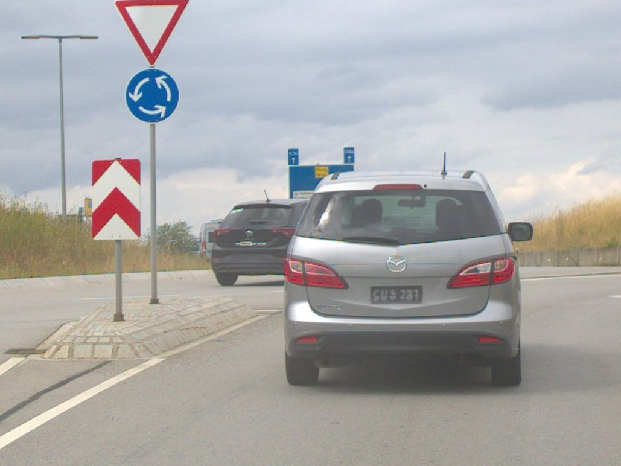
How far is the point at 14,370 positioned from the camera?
17547 millimetres

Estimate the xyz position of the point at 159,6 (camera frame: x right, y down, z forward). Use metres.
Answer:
(-1.63, -2.41, 22.14)

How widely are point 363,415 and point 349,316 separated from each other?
2.45 feet

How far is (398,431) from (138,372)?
4.61 meters

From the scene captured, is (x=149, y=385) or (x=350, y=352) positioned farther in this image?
(x=149, y=385)

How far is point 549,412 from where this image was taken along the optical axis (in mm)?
14296

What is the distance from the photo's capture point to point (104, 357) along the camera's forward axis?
733 inches

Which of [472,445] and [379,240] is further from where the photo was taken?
[379,240]

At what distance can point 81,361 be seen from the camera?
17972 mm

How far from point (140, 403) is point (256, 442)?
247 cm

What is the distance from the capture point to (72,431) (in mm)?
13144

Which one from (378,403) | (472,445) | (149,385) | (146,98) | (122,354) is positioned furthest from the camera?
(146,98)

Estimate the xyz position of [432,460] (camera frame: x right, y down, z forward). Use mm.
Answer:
(697, 1289, 11860)

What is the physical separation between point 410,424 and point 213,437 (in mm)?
1552

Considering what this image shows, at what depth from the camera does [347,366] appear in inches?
565

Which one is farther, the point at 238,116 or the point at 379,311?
the point at 238,116

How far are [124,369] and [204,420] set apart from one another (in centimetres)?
391

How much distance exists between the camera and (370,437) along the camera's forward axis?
12855mm

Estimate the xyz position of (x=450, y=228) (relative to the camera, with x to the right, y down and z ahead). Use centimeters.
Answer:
(97, -3, 1435)

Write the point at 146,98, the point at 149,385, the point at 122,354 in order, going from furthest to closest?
the point at 146,98 → the point at 122,354 → the point at 149,385

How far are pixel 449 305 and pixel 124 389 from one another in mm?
2845

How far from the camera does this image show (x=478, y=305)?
566 inches

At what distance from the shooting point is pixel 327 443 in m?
12.6
